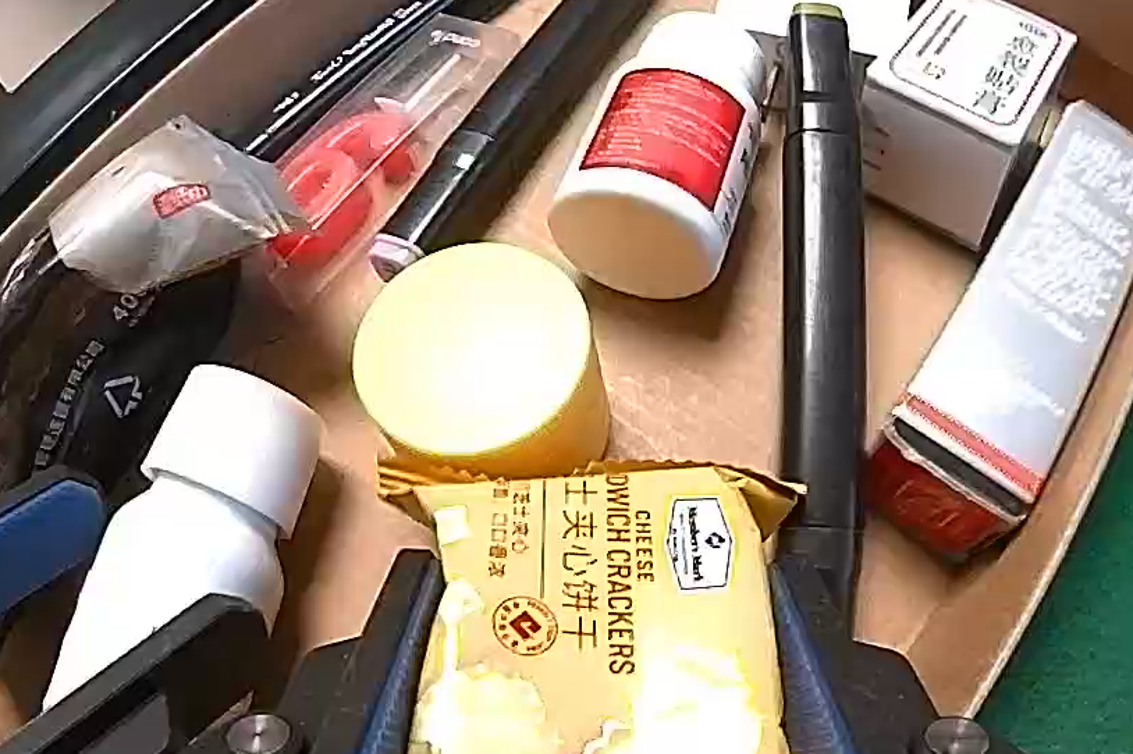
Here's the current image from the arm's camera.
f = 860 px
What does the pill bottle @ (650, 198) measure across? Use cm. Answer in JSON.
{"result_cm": 3.0}

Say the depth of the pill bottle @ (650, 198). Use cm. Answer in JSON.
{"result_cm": 14.4}

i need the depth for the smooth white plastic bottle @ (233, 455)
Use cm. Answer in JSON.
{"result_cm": 13.2}

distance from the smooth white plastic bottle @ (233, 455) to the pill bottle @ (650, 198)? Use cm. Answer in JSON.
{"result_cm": 8.2}

